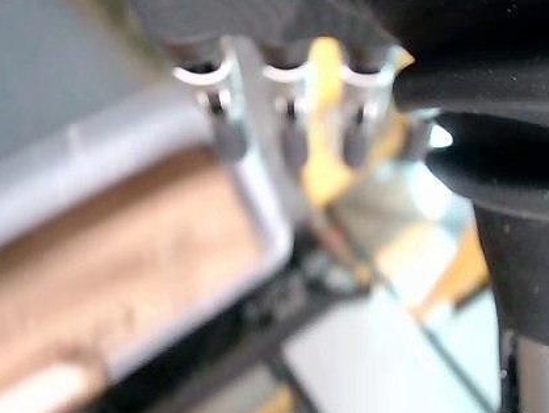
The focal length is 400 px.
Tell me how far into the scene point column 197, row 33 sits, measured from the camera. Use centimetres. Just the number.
9.0
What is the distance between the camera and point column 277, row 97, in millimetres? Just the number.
143
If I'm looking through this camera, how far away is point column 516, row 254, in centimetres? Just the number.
6.0
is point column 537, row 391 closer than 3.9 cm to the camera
no
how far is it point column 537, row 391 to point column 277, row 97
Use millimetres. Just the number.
115
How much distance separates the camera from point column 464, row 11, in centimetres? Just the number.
5.5
